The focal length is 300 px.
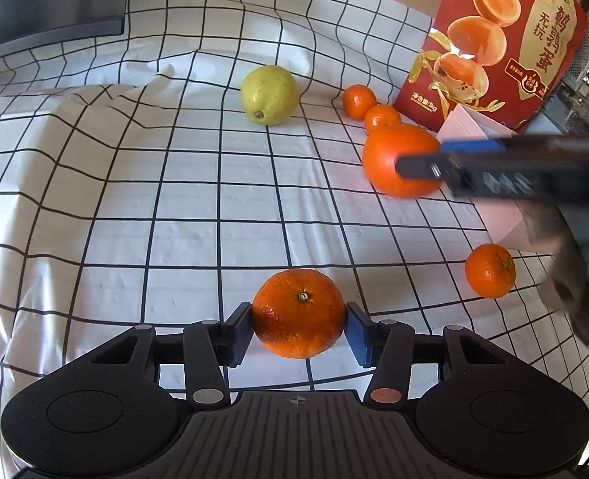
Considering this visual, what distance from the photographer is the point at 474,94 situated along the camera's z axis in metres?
0.34

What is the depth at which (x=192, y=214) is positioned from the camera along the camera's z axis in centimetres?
20.9

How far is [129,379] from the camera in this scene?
61mm

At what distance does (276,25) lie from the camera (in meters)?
0.29

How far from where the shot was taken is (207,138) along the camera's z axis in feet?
0.87

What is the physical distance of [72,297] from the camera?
0.15 meters

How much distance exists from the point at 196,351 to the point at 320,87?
0.35 m

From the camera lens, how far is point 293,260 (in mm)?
207

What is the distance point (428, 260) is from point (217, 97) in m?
0.27

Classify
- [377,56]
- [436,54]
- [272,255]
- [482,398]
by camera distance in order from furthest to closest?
1. [377,56]
2. [436,54]
3. [272,255]
4. [482,398]

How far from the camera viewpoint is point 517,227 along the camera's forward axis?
255 mm

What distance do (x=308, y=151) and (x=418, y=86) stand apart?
228mm

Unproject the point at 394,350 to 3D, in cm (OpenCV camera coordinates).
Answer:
(2.9, 3.2, 8.0)

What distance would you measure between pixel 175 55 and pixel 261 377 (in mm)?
334

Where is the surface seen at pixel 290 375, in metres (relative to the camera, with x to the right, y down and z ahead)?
(-0.002, 0.076, 0.159)

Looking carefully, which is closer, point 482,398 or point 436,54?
point 482,398

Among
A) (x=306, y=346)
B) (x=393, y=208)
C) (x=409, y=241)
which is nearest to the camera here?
(x=306, y=346)

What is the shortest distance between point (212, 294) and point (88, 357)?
111mm

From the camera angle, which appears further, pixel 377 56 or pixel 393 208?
pixel 377 56

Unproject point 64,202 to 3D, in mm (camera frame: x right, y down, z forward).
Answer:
(-169, -26, 174)

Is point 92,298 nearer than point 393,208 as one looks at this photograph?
Yes

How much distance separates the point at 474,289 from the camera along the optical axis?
0.22m

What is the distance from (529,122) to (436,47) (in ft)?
0.86
